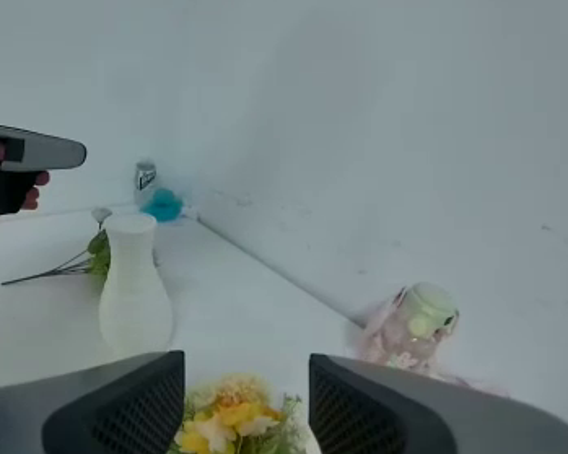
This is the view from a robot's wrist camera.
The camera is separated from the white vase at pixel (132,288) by 9.6 inches.
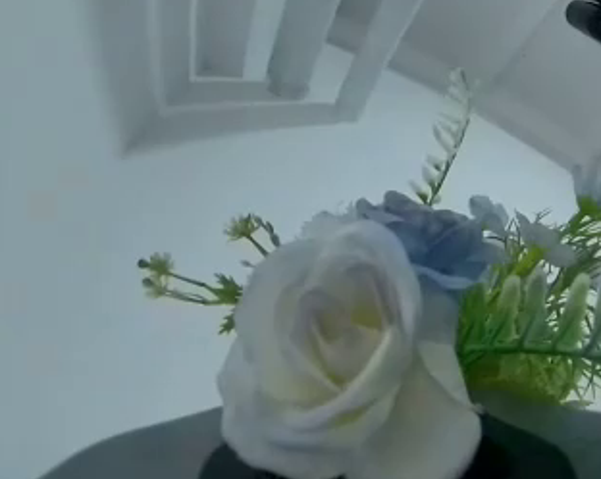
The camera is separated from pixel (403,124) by 38.8 inches.
